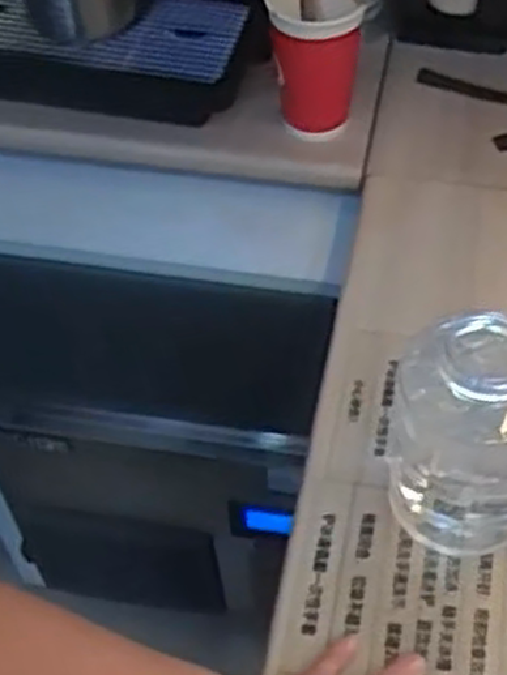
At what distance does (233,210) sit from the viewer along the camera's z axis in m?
0.971

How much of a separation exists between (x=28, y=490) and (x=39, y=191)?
50.0 cm

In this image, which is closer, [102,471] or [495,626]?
[495,626]

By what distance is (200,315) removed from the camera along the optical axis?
99.6 cm

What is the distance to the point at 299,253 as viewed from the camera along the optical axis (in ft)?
3.015

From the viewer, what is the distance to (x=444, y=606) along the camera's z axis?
65.0 centimetres

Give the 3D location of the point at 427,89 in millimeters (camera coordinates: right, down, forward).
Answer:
(169, -241, 996)

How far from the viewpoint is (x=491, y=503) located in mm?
651

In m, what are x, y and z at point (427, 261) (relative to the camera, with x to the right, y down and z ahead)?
(0.150, -0.065, 0.881)

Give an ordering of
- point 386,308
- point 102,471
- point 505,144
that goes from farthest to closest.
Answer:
point 102,471, point 505,144, point 386,308

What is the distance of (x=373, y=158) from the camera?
3.068 feet

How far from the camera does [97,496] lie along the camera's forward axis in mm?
1367

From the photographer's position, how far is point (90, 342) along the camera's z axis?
1078 millimetres

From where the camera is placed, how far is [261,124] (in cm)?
97.4

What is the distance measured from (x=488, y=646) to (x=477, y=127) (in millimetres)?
506

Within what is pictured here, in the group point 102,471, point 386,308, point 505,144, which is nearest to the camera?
point 386,308

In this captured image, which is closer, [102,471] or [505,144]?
[505,144]

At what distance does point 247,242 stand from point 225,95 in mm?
131

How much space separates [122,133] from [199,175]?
0.264 ft

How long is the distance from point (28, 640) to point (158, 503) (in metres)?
0.888

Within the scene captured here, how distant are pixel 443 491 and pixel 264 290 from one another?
0.361m

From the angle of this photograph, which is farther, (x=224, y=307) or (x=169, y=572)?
(x=169, y=572)

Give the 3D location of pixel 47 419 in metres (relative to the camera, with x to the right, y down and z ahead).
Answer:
(-0.232, 0.094, 1.212)
